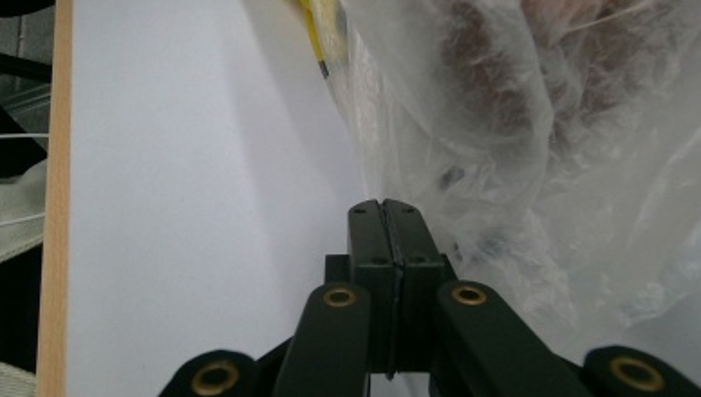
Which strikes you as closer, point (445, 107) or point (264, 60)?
point (445, 107)

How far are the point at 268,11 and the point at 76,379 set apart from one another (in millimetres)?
152

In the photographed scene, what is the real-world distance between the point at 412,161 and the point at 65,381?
4.74 inches

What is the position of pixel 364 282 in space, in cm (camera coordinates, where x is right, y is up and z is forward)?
(0.3, -1.7, 7.7)

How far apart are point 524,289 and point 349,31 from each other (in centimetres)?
9.7

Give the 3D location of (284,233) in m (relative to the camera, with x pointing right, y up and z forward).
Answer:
(-0.021, -0.011, 0.123)

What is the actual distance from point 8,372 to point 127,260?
8.6cm

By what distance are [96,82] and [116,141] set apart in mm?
36

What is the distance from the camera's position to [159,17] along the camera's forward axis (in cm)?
17.8

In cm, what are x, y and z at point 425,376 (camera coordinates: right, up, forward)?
(1.6, -3.9, 8.4)

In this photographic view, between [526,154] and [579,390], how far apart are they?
81 millimetres

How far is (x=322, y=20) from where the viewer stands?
0.14 meters

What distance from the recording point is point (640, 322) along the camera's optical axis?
0.302 ft

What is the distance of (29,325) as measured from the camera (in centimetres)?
16.7

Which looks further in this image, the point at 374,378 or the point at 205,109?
the point at 205,109

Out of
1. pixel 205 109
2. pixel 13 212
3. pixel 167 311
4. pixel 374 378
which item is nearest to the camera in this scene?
pixel 374 378

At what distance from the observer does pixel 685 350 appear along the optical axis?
84mm

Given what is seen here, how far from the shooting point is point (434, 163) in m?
0.12

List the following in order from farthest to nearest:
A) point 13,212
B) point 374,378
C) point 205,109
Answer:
point 13,212 → point 205,109 → point 374,378

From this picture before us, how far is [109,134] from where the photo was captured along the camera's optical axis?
151 mm

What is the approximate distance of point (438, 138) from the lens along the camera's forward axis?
0.12 m

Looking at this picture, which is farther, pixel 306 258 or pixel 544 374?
pixel 306 258

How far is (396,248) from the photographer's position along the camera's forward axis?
83 millimetres
